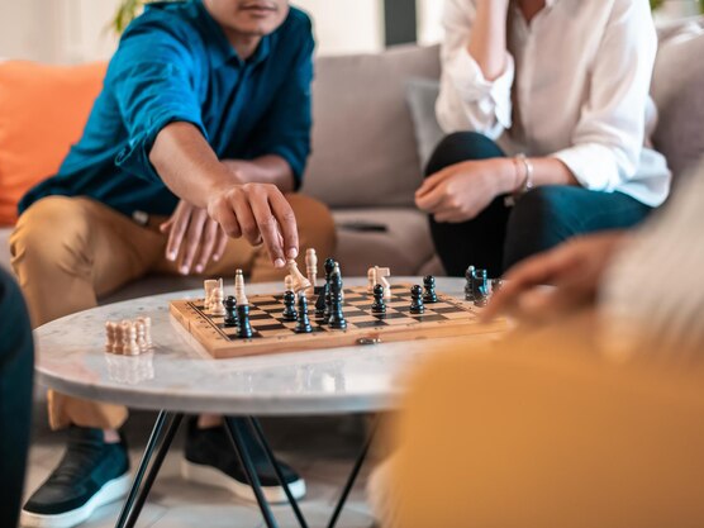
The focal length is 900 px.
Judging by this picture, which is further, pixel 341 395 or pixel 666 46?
pixel 666 46

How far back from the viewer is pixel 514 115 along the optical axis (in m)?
2.27

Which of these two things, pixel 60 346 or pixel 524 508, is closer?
pixel 524 508

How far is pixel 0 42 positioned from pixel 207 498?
13.1 ft

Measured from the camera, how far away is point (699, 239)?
516mm

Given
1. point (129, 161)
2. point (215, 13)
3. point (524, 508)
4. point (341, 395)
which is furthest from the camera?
point (215, 13)

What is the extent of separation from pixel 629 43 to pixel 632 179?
318 mm

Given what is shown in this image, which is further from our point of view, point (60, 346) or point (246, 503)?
point (246, 503)

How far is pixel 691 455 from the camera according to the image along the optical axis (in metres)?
0.47

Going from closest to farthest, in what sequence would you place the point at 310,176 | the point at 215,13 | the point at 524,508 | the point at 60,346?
1. the point at 524,508
2. the point at 60,346
3. the point at 215,13
4. the point at 310,176

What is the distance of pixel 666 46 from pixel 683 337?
2.11 meters

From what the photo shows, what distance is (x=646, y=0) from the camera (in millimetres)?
2146

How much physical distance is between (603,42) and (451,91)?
0.38 m

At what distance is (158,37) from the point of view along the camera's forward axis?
79.8 inches

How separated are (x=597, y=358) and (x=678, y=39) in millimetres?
2113

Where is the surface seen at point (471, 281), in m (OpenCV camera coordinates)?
(0.20, 0.03, 1.50)

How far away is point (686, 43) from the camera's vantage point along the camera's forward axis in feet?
7.63

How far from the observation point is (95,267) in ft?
6.64

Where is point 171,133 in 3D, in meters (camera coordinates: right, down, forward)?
(-0.33, -0.24, 1.64)

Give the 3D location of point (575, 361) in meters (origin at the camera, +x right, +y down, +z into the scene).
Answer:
(0.12, 0.05, 0.50)

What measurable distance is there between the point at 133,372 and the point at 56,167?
1.73m

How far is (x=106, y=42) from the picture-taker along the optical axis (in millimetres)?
5194

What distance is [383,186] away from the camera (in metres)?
2.87
